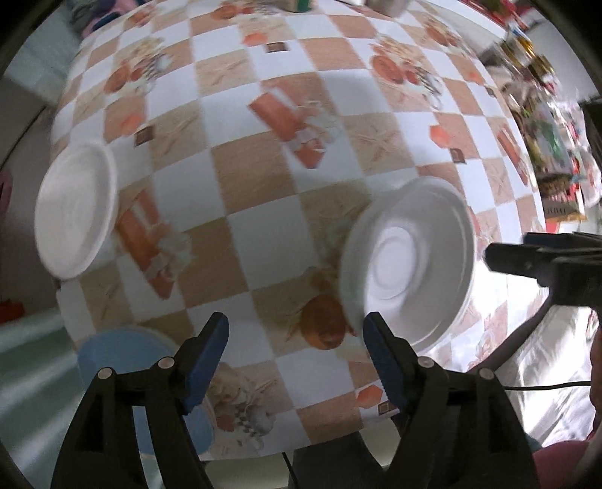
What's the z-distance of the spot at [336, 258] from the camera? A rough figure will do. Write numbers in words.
Twenty-one centimetres
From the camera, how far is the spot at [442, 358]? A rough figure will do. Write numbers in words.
Twenty-three centimetres
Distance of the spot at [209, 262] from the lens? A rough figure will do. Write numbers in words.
Twenty centimetres
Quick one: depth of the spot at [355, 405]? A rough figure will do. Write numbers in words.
Twenty-two centimetres
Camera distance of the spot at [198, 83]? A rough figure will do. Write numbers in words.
Nineteen centimetres
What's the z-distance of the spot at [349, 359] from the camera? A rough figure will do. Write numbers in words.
Twenty-one centimetres
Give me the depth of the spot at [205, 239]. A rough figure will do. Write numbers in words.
Twenty centimetres
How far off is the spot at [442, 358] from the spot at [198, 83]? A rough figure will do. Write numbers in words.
Forty-four centimetres
